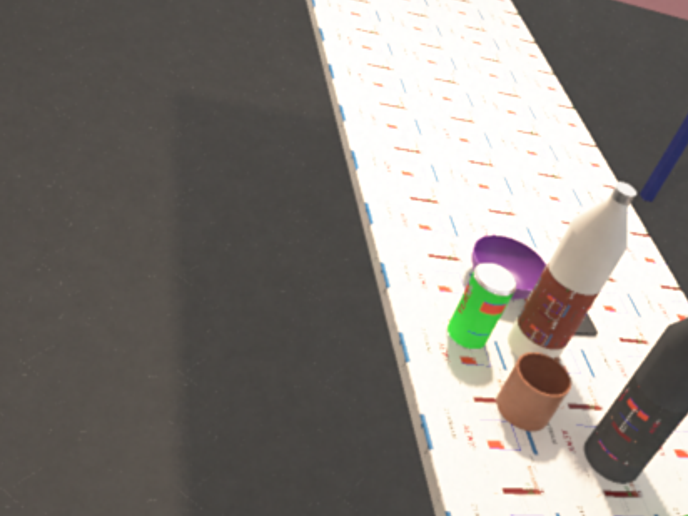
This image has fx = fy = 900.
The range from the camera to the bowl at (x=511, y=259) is 1.52 meters.
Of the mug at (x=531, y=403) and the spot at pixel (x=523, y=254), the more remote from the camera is the spot at pixel (x=523, y=254).
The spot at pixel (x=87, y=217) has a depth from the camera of 2.73 meters.
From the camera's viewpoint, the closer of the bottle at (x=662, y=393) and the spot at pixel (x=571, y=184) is the bottle at (x=662, y=393).
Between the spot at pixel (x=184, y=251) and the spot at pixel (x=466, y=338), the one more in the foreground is the spot at pixel (x=466, y=338).
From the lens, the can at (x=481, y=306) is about 1.28 meters away.
